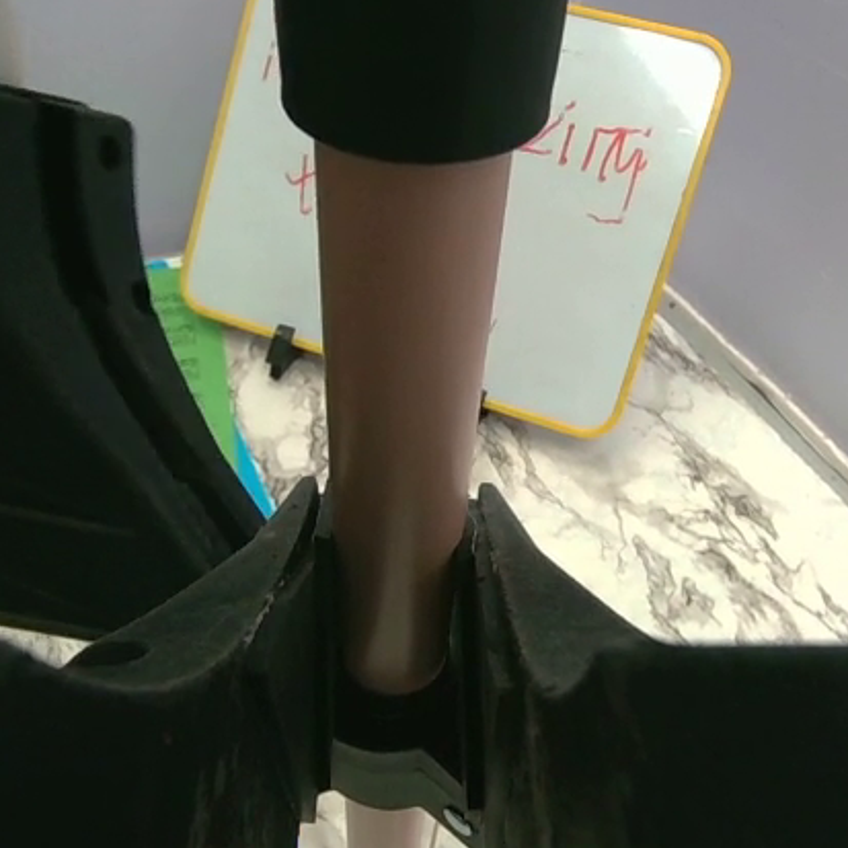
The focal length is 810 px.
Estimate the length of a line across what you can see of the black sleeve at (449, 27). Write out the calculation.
Physical span ≈ 2.7 cm
Edges: (278, 27), (563, 27)
Span in pixels = 563 − 278 = 285 px
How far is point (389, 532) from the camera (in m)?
0.105
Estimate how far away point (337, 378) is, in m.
0.093
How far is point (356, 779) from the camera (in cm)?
12.7
